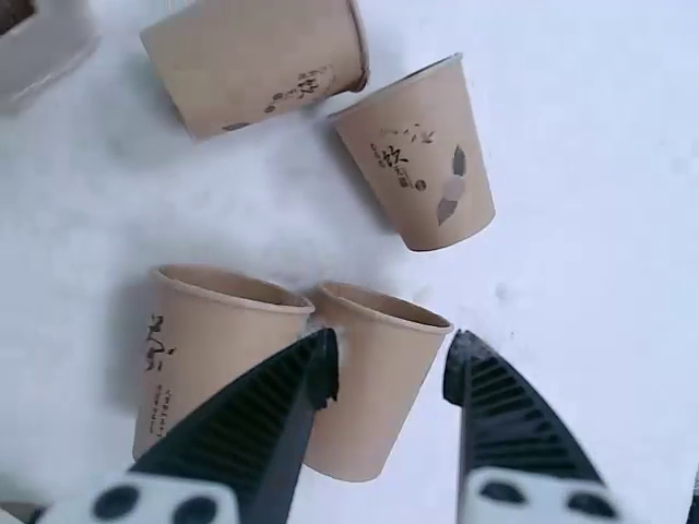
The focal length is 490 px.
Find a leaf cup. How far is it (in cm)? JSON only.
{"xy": [421, 153], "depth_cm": 22.4}
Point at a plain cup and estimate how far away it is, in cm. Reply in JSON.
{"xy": [257, 60], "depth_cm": 20.4}
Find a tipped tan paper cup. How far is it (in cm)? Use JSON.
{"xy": [377, 419], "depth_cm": 23.0}
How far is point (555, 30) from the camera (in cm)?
31.9
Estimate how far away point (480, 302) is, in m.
0.32
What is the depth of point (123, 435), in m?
0.26
